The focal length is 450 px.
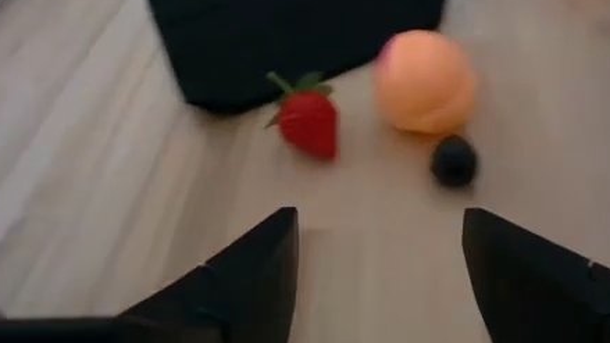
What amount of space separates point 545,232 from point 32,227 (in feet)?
0.82

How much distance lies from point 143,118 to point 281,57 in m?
0.09

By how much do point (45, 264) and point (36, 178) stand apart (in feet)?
0.20

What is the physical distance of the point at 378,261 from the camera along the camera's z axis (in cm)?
19.5

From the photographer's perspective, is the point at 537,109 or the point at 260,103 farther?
the point at 260,103

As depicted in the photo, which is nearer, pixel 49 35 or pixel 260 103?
pixel 260 103

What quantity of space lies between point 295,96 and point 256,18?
0.13 m

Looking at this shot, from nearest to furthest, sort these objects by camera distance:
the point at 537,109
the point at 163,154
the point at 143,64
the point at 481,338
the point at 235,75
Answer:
the point at 481,338
the point at 537,109
the point at 163,154
the point at 235,75
the point at 143,64

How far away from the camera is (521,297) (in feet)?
0.25

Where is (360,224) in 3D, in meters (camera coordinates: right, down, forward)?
(0.026, 0.024, 0.208)

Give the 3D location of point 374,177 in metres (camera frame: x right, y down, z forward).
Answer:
(0.035, 0.003, 0.223)

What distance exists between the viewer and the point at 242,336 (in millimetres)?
67

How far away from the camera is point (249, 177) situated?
0.24 m

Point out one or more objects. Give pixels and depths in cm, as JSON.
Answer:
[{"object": "peach ball", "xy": [425, 79], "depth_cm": 20.3}]

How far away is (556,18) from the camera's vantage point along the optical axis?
0.899 ft

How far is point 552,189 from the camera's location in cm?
19.9

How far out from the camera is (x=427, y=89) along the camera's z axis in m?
0.20

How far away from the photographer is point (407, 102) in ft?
0.68
